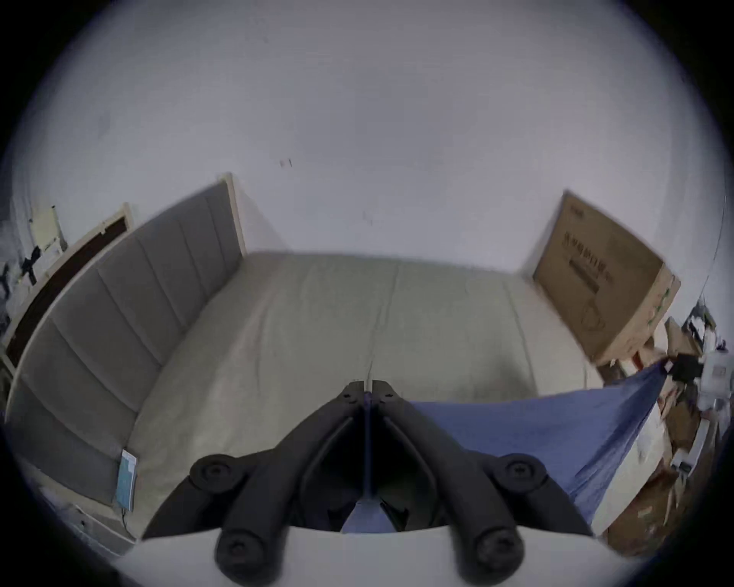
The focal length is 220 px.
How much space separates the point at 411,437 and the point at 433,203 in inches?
34.46

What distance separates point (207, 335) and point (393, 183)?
83.1 cm

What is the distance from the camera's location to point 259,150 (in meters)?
0.65

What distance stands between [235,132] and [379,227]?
719mm

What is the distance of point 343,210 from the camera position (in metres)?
0.83

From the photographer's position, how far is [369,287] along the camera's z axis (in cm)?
77.1

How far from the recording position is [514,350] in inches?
22.50

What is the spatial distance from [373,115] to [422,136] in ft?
0.62

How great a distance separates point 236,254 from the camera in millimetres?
845

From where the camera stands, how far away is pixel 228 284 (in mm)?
746

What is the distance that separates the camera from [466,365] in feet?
1.74

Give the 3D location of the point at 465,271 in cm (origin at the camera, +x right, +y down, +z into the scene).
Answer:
(43.6, -10.3, 90.6)

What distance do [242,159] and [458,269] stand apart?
1.03 m

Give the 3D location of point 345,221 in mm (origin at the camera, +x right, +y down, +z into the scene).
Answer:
(-88, -298, 857)

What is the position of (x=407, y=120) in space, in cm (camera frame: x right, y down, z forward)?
(14.0, -60.9, 59.6)

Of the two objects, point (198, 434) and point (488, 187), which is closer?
point (198, 434)

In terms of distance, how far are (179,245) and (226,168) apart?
1.343 ft

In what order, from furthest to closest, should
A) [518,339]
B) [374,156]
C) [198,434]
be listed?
[374,156] → [518,339] → [198,434]

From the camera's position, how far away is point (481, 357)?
55.3cm

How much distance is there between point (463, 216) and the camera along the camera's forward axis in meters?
0.82

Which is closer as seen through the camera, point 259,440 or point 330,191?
point 259,440

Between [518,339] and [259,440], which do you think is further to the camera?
[518,339]

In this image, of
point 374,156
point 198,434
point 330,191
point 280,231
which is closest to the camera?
point 198,434
